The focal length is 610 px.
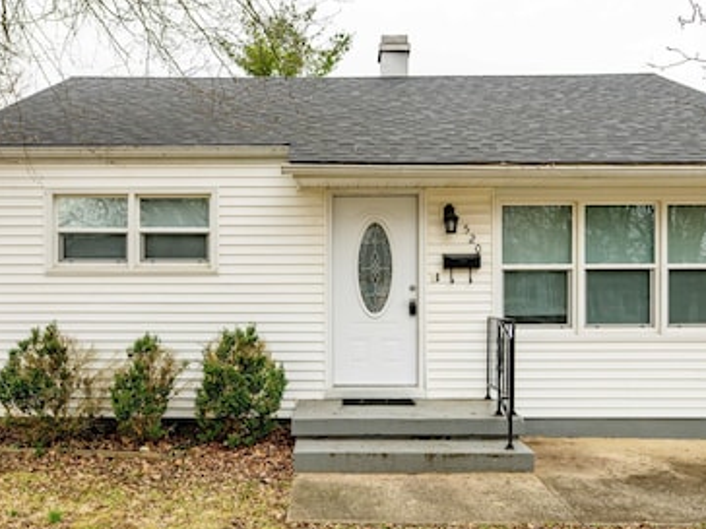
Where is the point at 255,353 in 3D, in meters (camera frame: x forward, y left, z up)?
(5.99, 0.99, -0.90)

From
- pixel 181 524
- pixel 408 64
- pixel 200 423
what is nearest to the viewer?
pixel 181 524

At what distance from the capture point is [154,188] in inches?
261

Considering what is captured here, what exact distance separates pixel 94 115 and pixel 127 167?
1350 millimetres

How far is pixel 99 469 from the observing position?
5227 mm

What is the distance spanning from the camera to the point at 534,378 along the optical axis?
6588 mm

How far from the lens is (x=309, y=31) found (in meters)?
5.93

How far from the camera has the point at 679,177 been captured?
633 centimetres

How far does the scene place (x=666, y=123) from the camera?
748 centimetres

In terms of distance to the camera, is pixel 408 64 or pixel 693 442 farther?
pixel 408 64

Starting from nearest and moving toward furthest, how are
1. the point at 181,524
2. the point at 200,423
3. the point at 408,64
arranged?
the point at 181,524 → the point at 200,423 → the point at 408,64

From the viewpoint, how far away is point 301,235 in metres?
6.67

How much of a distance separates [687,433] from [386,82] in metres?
6.01

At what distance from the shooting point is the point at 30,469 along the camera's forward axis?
5.17 metres

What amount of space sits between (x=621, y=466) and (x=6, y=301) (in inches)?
254

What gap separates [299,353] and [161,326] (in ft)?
5.04

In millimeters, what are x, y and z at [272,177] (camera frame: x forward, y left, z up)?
(6705, 889, 940)

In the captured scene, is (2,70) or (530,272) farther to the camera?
(530,272)

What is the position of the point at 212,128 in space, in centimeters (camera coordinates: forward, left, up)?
(705, 162, 154)

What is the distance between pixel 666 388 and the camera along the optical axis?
662cm

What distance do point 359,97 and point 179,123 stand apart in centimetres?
256

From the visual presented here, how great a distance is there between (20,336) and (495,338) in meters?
5.15
